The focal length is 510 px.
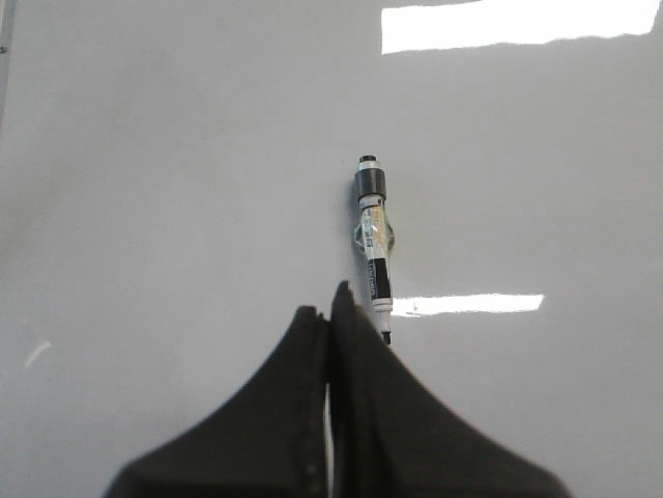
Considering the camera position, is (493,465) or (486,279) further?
(486,279)

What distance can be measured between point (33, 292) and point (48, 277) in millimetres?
14

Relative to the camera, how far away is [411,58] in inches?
16.69

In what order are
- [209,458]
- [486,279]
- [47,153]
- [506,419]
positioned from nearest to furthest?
[209,458], [506,419], [486,279], [47,153]

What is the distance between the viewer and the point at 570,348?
36.6 cm

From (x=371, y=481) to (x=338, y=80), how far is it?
38.7 cm

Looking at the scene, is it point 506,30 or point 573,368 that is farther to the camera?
point 506,30

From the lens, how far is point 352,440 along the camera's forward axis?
0.078m

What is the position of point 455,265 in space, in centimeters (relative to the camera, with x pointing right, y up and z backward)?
(9.2, -2.9, -38.2)

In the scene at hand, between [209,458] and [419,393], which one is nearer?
[209,458]

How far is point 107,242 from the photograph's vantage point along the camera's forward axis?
0.389 m

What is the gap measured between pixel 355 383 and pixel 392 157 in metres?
0.331

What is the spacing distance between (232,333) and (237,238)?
0.071 metres

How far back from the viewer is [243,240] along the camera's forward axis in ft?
1.273

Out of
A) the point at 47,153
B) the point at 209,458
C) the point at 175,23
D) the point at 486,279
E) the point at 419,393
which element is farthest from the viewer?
the point at 175,23

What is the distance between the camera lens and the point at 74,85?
0.422 meters

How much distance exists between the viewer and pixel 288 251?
0.386 metres

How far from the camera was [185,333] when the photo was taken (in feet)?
1.220

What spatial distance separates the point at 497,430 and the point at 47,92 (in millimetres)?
433

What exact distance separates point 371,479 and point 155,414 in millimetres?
336

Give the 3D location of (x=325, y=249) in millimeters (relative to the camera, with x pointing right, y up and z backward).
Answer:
(-5, -18, -386)

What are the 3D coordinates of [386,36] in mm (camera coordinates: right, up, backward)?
(46, 159, -429)

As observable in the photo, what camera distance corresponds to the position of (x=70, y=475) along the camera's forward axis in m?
0.350
